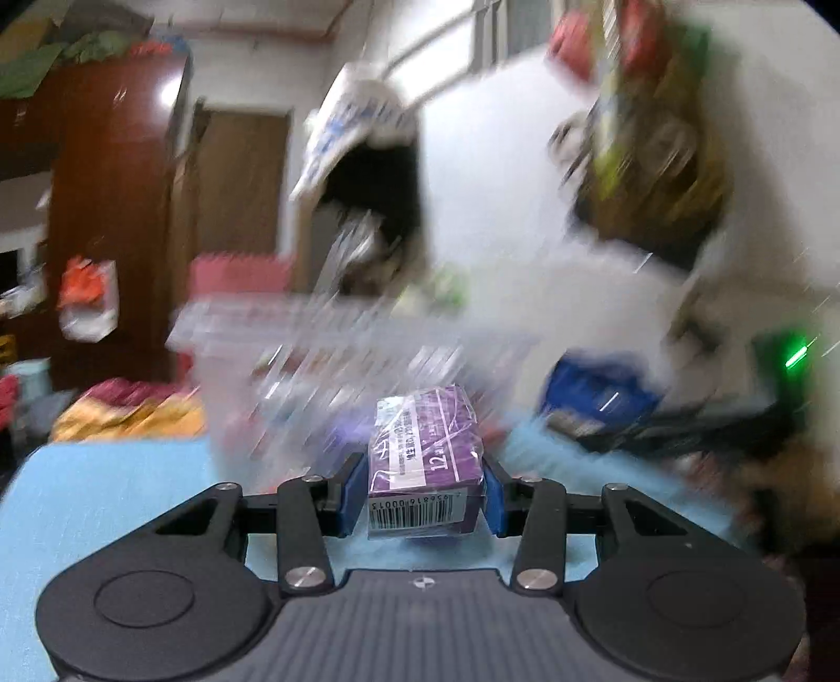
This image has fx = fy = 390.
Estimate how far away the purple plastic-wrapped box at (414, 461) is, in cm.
14.6
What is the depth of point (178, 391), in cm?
108.5
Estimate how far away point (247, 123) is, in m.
2.235
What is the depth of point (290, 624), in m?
0.045
